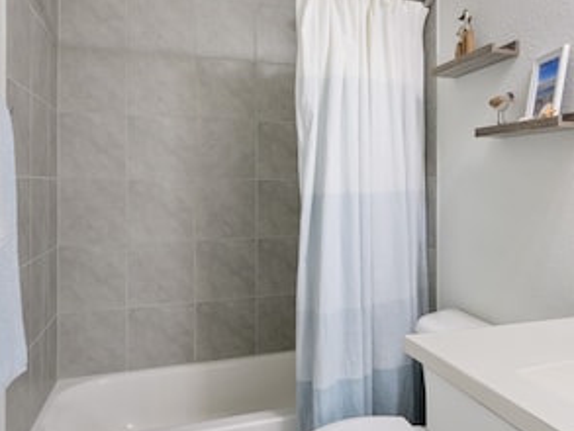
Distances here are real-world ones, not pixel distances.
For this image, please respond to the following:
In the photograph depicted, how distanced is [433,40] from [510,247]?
0.88 metres

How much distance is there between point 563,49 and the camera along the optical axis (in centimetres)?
114

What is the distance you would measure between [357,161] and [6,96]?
1080 mm

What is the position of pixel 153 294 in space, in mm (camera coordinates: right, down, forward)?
(-571, 346, 2351)

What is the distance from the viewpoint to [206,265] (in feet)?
7.90

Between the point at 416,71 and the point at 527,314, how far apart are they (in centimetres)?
97

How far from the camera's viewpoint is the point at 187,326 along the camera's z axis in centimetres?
240

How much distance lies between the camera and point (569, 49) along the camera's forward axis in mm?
1128

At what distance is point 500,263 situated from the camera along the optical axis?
57.5 inches

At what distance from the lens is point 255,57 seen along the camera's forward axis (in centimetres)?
237

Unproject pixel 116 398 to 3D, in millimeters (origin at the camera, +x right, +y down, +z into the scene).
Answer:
(-690, 764, 2263)

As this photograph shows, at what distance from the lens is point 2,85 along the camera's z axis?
4.90ft

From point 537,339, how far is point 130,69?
1997 millimetres

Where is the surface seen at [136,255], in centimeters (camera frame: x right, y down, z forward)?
(-64, 17, 233)

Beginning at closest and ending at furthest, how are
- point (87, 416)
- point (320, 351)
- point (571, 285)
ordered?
1. point (571, 285)
2. point (320, 351)
3. point (87, 416)

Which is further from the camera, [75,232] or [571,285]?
[75,232]

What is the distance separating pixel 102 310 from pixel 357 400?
3.93ft

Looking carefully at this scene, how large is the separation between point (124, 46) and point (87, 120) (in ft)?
1.20

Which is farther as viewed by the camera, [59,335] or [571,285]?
[59,335]

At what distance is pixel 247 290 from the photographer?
8.07 feet

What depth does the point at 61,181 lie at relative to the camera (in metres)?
2.24

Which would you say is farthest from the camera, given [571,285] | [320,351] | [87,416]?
[87,416]

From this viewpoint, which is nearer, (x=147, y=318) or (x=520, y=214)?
(x=520, y=214)
